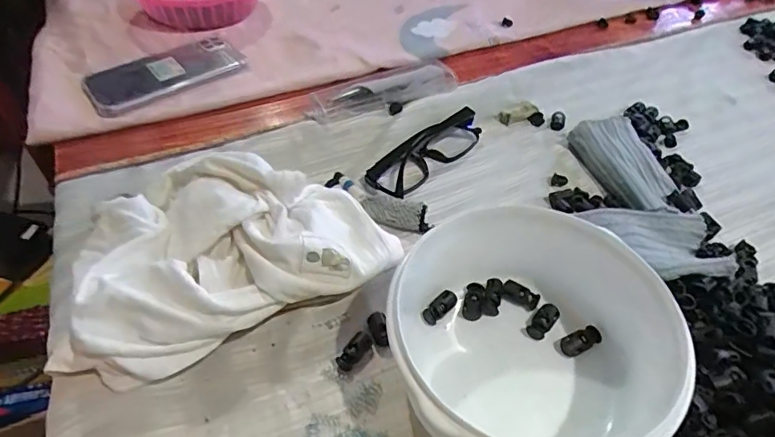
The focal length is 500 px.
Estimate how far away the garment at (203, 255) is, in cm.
36.9
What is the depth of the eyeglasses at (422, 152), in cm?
47.3
